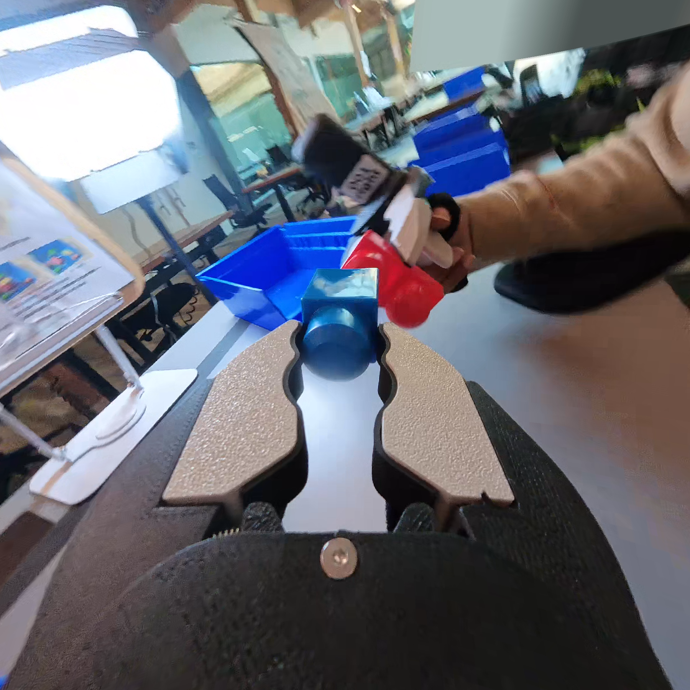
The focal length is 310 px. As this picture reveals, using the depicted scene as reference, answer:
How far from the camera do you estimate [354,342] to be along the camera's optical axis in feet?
0.37

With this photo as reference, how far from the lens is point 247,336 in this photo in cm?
55.1

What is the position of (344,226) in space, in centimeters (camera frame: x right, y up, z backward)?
(-0.1, 20.5, -53.6)

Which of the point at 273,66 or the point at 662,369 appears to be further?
the point at 273,66

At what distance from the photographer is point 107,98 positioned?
0.50 meters

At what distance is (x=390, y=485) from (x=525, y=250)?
1.151 ft

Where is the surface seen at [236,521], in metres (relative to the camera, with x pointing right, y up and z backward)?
(-0.023, -0.037, -0.064)

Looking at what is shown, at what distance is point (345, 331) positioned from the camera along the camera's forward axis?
0.11 m

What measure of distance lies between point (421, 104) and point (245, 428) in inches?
145.23

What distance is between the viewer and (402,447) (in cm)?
7.3

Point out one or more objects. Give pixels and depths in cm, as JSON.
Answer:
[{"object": "red block", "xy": [395, 286], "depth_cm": 19.0}, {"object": "grey table", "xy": [531, 417], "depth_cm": 24.8}, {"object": "blue mega block", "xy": [339, 317], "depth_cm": 11.4}, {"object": "stand", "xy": [33, 289], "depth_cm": 36.7}, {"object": "blue bin", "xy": [268, 266], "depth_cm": 68.2}]

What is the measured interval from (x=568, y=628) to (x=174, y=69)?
7027mm

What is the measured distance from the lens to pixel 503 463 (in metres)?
0.07

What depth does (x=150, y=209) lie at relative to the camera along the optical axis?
714mm

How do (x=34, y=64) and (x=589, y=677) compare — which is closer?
(x=589, y=677)

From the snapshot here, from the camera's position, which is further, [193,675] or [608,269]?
[608,269]

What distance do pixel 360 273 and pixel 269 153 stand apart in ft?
16.69

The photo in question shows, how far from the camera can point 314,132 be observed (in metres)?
0.26
